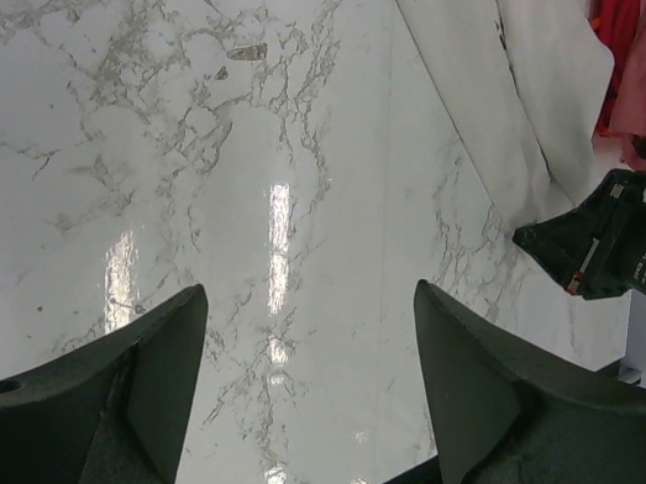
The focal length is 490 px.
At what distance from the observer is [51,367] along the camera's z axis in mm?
85

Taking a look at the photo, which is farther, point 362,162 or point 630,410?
point 362,162

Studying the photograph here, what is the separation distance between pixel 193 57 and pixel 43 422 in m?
0.218

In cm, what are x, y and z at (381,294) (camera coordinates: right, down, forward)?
(4.1, 3.8, 35.0)

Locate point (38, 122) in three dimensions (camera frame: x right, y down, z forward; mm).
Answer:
(-121, -51, 201)

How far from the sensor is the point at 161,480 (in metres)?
0.106

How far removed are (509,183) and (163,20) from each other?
13.11 inches

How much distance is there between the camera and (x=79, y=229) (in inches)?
8.51

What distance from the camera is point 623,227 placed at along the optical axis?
343 millimetres

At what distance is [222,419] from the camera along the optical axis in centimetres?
27.6

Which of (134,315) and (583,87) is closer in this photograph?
(134,315)

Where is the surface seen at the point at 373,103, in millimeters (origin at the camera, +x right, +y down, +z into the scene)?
(34, -93, 325)

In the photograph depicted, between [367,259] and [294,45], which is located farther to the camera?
[367,259]

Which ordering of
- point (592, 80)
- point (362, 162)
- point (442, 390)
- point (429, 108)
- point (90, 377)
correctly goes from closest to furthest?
point (90, 377) → point (442, 390) → point (362, 162) → point (429, 108) → point (592, 80)

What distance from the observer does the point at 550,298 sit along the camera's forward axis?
0.525 m

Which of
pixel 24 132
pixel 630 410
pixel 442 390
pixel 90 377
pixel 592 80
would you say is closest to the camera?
pixel 630 410

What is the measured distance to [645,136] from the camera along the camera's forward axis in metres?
0.486

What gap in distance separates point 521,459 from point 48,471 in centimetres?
6.7

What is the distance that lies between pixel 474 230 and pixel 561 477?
371 millimetres

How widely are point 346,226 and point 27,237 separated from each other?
18.5 centimetres

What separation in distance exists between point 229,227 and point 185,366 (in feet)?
0.481

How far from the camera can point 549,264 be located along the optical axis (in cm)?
41.5

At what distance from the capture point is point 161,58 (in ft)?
0.758
